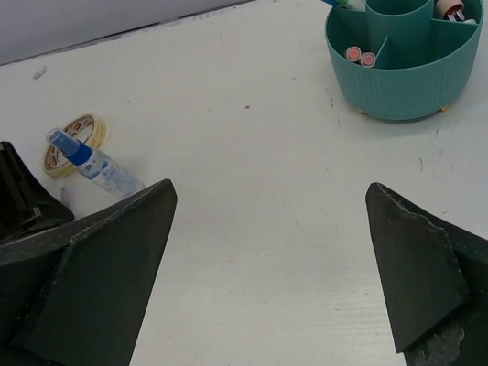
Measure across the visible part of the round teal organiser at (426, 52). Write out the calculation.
Physical size ≈ 13.6 cm
Edges: (333, 63), (481, 26)
Size in the image = sqrt((481 - 333)^2 + (63 - 26)^2) = 153 px
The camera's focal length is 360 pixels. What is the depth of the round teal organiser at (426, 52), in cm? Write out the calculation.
Distance from the camera = focal length * physical size / size in the image = 360 * 13.6 / 153 = 32.0 cm
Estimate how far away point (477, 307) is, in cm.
6.7
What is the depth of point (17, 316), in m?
0.06
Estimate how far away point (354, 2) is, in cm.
36.9
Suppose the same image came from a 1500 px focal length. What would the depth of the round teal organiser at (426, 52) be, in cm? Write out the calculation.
Distance from the camera = focal length * physical size / size in the image = 1500 * 13.6 / 153 = 133.3 cm
